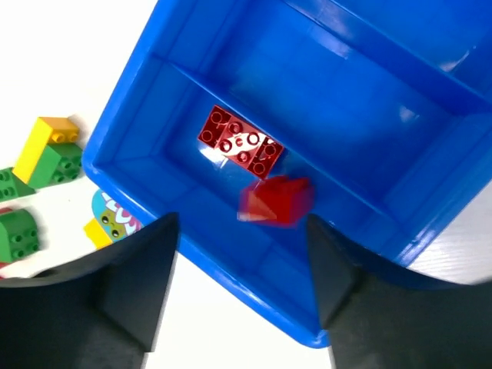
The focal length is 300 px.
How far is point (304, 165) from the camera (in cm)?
24.4
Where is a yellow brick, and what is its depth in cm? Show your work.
Pixel: (50, 130)
Opposite edges: (14, 167), (68, 119)
Apparent size = √((68 - 14)² + (167 - 119)²) = 72 px
Real size ≈ 6.5 cm
Distance = focal length · real size / apparent size = 300 · 6.5 / 72 = 27.1 cm
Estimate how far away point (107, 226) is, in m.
0.265
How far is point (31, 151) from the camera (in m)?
0.271
